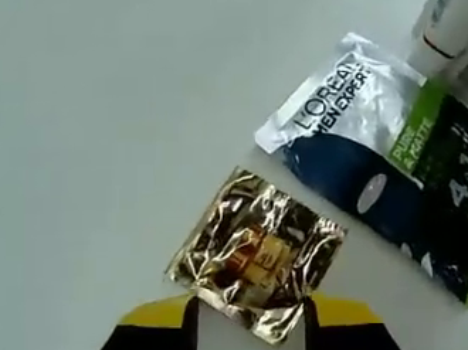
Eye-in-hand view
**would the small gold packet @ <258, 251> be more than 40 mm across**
Yes

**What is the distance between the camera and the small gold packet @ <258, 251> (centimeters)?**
Roughly 13.2 cm from the viewpoint.

